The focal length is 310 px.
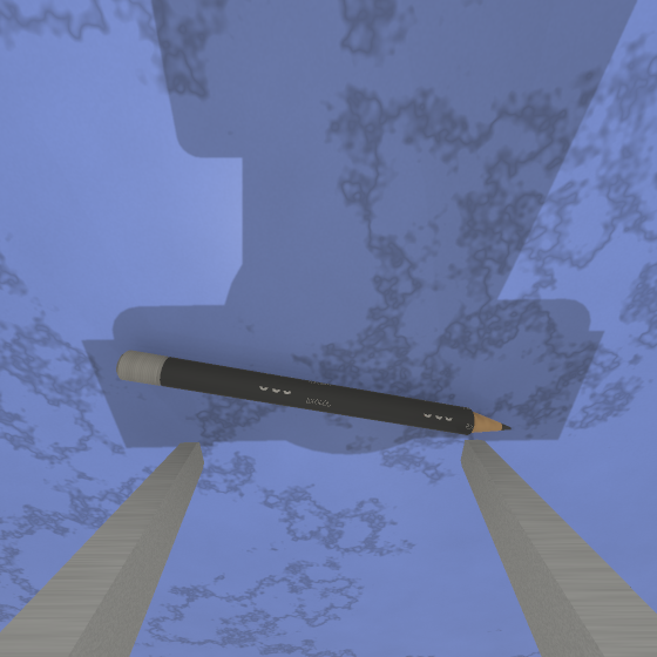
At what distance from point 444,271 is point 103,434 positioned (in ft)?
0.41

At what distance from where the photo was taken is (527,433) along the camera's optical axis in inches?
4.40

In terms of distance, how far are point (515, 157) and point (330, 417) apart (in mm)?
89

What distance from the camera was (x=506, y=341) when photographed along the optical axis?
9.5 cm

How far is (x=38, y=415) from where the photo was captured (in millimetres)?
106

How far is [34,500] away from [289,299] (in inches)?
5.35

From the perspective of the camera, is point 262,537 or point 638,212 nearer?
point 638,212

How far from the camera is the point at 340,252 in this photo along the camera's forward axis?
0.08m

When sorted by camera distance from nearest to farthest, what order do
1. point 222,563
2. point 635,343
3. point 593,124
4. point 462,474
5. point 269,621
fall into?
point 593,124 < point 635,343 < point 462,474 < point 222,563 < point 269,621

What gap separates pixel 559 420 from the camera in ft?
0.36

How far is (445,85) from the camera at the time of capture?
0.07 m

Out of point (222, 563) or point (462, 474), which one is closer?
point (462, 474)

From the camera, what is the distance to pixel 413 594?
0.16m

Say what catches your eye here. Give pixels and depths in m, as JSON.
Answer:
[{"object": "pen", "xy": [300, 393], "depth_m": 0.093}]

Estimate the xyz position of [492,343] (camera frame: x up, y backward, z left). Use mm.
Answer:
(-4, -95, -50)

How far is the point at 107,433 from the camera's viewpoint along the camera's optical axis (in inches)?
4.31

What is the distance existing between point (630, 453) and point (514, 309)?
0.274 feet

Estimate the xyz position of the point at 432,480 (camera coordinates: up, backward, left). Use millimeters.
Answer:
(-59, -122, -41)
